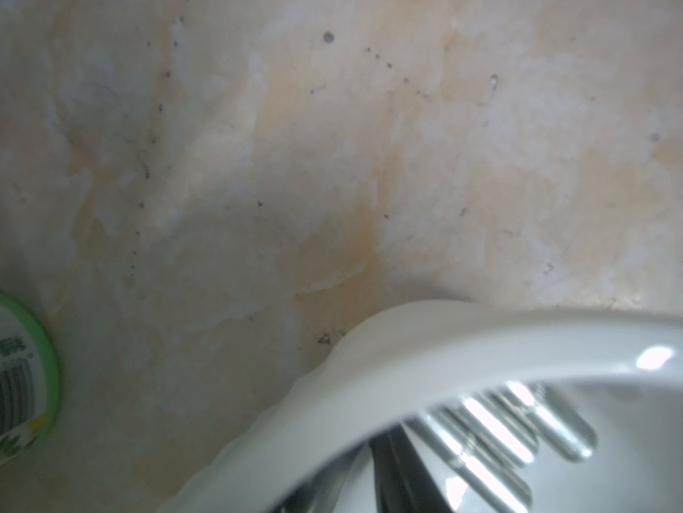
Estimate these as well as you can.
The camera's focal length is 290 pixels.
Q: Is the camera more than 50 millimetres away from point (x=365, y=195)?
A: Yes.
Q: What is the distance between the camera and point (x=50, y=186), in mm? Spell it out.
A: Ninety-nine millimetres.
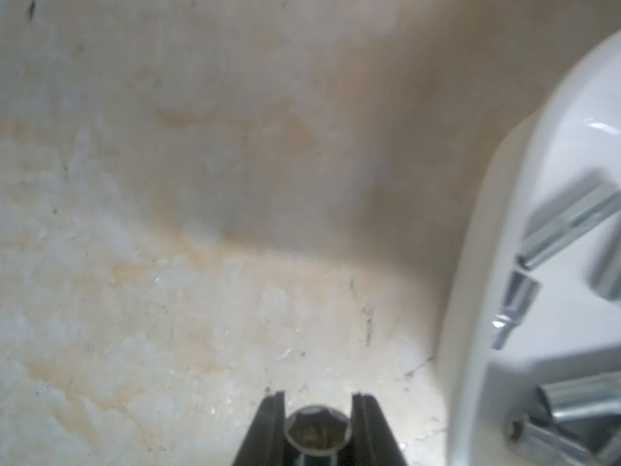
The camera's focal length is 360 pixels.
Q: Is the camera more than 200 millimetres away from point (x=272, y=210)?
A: No.
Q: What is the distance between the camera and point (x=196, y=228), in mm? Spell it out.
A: One hundred seventy-eight millimetres.
